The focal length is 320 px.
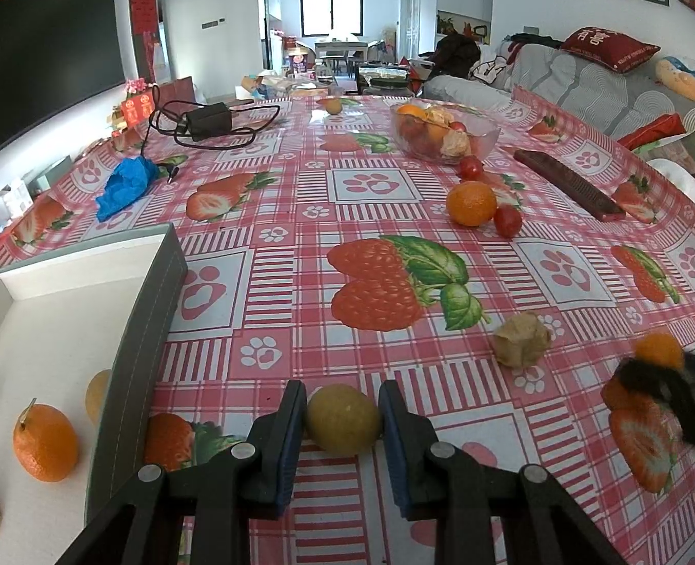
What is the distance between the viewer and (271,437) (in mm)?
78

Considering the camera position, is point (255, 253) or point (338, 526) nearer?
point (338, 526)

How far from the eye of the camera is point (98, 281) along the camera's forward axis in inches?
6.79

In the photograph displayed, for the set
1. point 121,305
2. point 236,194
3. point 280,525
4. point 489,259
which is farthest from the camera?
point 236,194

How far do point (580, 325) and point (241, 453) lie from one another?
7.43 inches

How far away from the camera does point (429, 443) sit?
7.7cm

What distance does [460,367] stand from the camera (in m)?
0.135

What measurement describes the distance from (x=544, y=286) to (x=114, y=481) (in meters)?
0.245

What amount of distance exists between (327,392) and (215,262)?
12.6 cm

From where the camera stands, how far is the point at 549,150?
415 millimetres

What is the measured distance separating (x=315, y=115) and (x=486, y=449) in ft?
1.665

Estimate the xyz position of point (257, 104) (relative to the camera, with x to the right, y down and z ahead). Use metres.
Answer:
(-0.174, -0.356, 0.537)

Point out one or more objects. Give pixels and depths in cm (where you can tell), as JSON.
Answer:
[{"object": "loose tan husked fruit", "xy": [522, 340], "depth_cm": 12.1}, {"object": "red cherry tomato", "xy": [508, 220], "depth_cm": 20.3}, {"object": "gray box", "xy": [144, 322], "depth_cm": 12.1}, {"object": "stemmed orange mandarin", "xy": [45, 443]}, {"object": "long table", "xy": [364, 189], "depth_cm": 26.0}, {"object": "crumpled blue cloth", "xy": [126, 186], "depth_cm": 27.7}]

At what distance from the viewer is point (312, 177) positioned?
27.6cm

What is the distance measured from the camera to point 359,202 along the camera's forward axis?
242 millimetres

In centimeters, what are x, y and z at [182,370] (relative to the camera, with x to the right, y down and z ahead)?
(-7.9, 4.0, 13.1)

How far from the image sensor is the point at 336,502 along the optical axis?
0.092 m

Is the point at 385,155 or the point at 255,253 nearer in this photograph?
the point at 255,253
